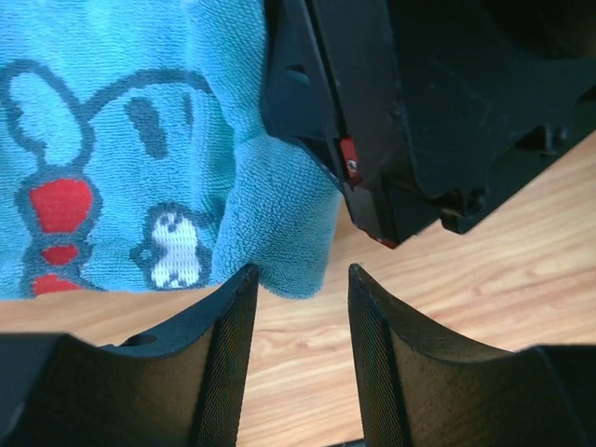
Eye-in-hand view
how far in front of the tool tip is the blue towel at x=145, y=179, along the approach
0.032 m
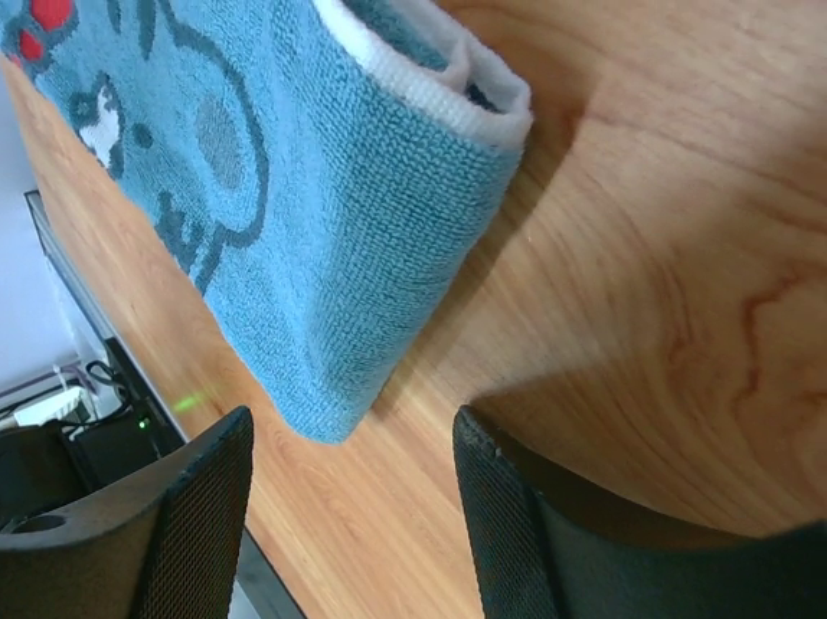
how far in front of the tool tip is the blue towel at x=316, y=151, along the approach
0.017 m
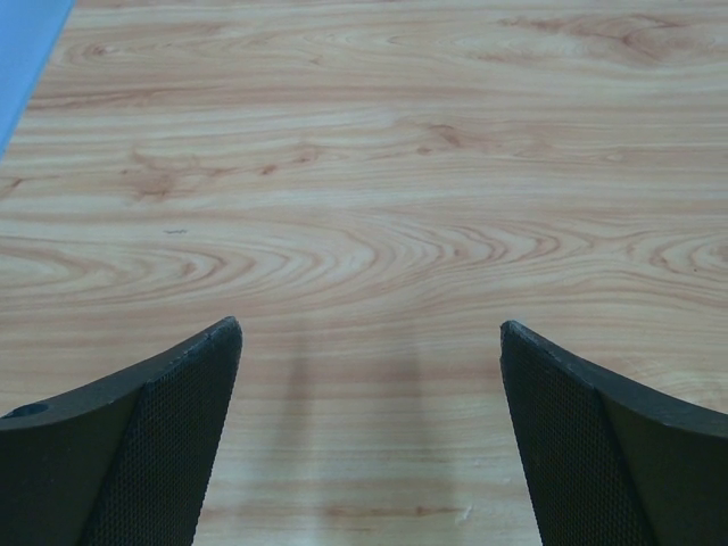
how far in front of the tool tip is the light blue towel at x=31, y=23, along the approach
0.296 m
